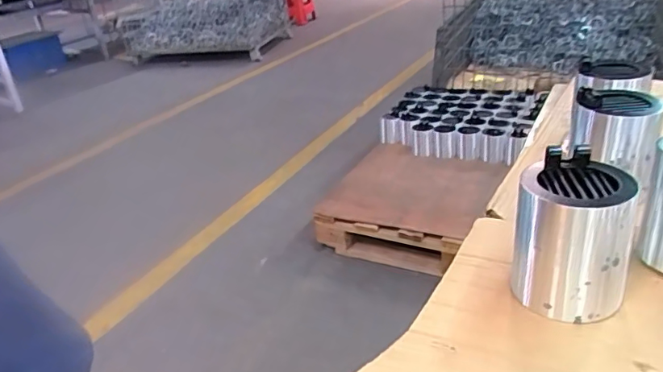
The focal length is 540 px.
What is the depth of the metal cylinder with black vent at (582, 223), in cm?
46.3
